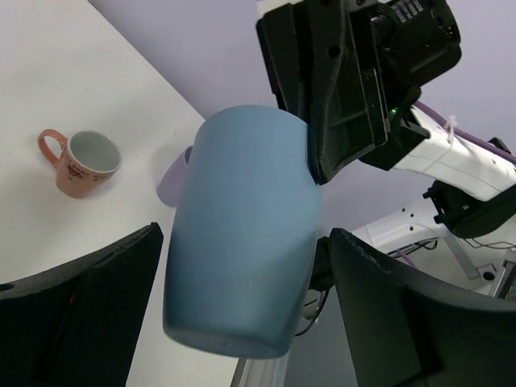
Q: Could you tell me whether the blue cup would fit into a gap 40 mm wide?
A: No
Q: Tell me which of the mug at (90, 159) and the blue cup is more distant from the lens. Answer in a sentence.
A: Of the mug at (90, 159) and the blue cup, the one sitting further away is the mug.
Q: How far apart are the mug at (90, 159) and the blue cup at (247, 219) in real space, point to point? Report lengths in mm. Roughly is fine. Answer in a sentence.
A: From the mug at (90, 159) to the blue cup at (247, 219) it is 411 mm.
